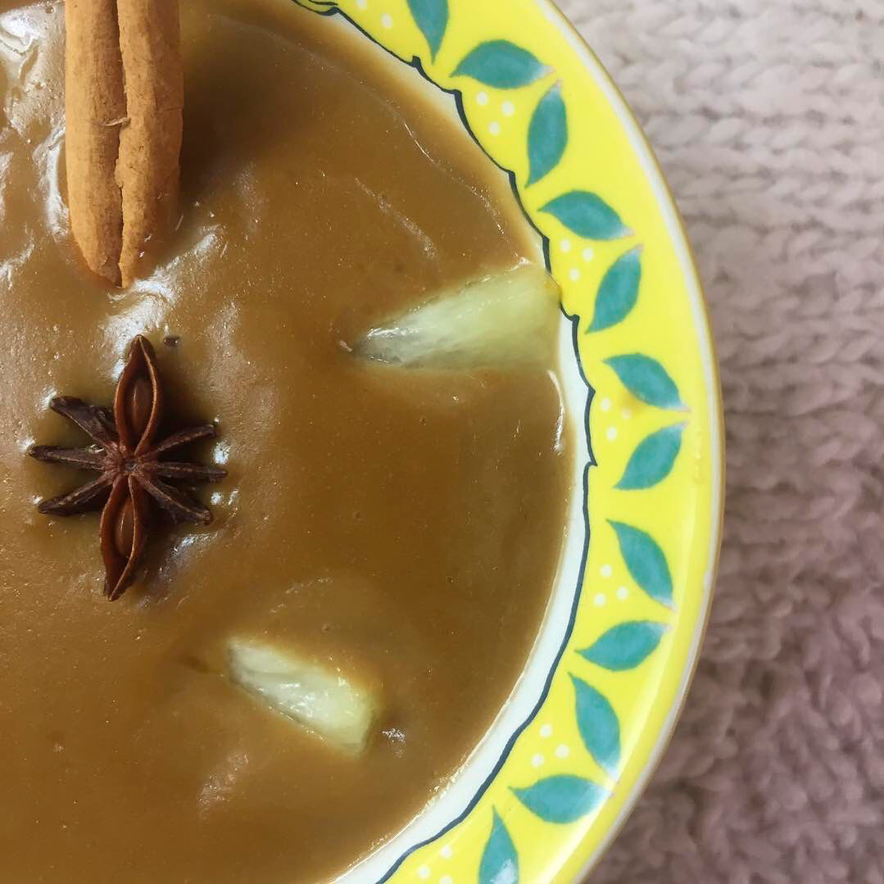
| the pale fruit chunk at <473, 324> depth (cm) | 17 |
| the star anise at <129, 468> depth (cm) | 18 |
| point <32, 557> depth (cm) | 17 |
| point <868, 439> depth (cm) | 19 |
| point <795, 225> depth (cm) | 19 |
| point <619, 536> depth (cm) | 17 |
